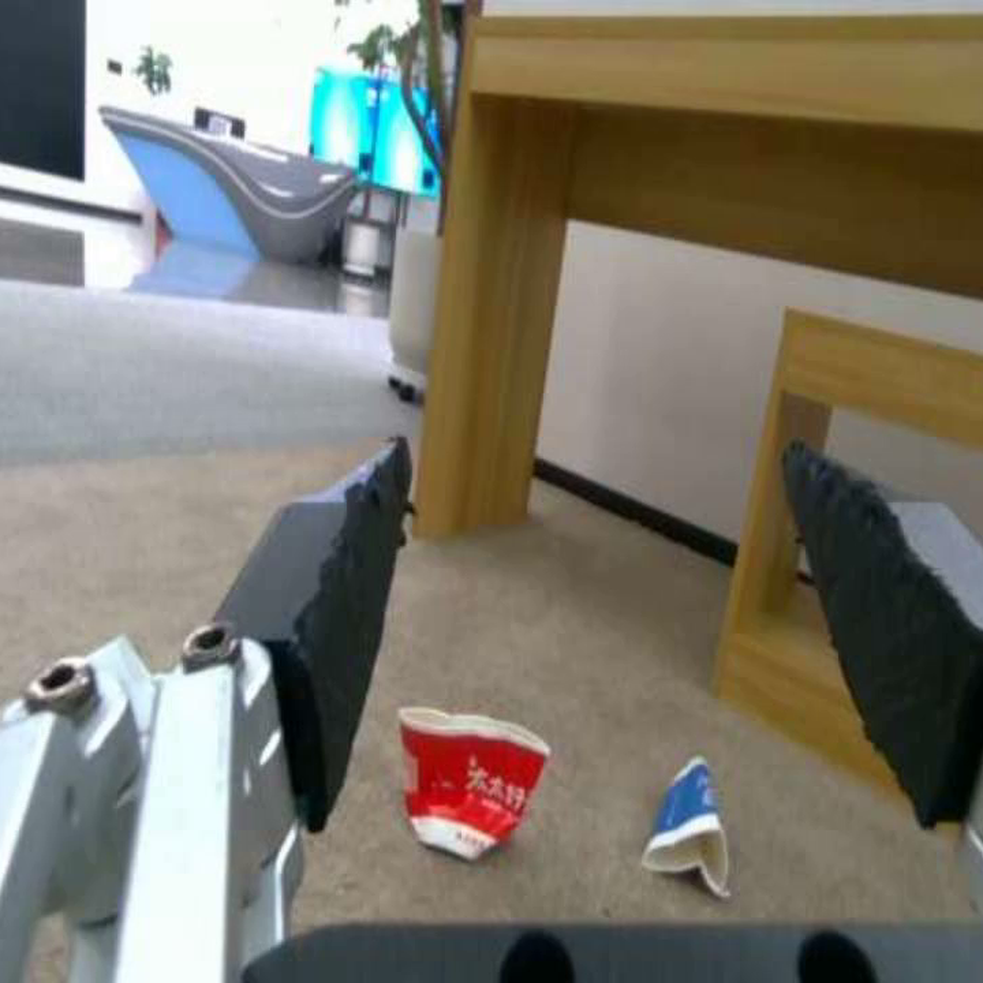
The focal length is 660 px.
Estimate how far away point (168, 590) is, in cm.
100.4
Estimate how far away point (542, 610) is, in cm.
122.7
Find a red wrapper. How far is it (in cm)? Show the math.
Pixel: (473, 766)
Edges: (407, 770), (529, 801)
Apparent span = sqrt((529 - 407)^2 + (801 - 770)^2) = 126 px
Real span: about 13.2 cm
Distance from the camera = focal length * real span / apparent span = 660 * 13.2 / 126 = 69.1 cm
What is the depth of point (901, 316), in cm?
145.1
